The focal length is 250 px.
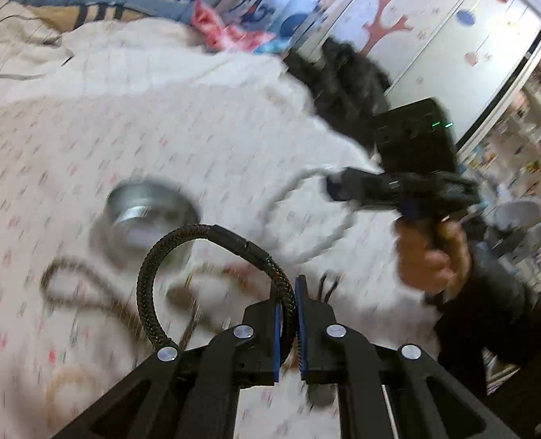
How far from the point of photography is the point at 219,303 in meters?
0.209

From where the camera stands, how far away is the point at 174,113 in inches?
14.65

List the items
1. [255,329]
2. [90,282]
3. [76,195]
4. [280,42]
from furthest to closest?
[280,42]
[76,195]
[90,282]
[255,329]

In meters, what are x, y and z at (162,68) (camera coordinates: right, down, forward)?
(-0.242, -0.328, 0.428)

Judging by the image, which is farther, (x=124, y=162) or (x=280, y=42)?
(x=280, y=42)

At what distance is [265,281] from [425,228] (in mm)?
177

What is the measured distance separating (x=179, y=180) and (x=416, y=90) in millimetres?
1401

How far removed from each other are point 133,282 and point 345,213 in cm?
36.2

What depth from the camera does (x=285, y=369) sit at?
19.7 centimetres

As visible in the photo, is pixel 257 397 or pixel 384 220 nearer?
pixel 257 397

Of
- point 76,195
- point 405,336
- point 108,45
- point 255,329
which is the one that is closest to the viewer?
point 255,329

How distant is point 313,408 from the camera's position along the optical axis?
172 mm

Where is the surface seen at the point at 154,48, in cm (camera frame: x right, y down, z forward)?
(-33.1, -47.6, 50.8)

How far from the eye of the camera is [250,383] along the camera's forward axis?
0.217 ft

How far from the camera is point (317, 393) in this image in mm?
187

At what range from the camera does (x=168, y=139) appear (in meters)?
0.325

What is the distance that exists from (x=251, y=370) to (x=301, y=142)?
535 millimetres

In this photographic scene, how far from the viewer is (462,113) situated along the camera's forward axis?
969mm

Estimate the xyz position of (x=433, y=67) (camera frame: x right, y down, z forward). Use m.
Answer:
(0.902, -0.868, 0.963)

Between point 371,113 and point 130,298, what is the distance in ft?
2.823

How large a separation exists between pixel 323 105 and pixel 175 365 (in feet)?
2.787

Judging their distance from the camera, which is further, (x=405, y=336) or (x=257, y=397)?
(x=405, y=336)

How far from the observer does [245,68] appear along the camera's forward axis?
64.0 centimetres
